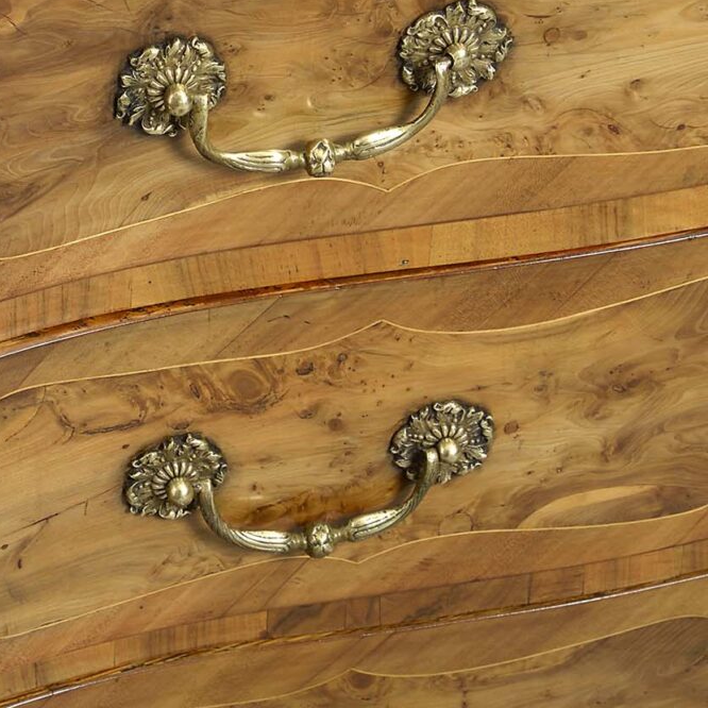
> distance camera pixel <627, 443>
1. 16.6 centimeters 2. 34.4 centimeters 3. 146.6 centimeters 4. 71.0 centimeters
3
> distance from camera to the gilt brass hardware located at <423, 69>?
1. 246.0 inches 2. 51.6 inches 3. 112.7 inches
2
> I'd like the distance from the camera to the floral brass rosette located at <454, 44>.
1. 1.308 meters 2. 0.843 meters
1
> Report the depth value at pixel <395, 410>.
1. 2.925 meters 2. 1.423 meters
2
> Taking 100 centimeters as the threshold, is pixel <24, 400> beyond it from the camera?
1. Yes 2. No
1
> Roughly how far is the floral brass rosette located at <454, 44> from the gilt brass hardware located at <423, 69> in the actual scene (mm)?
16 millimeters.
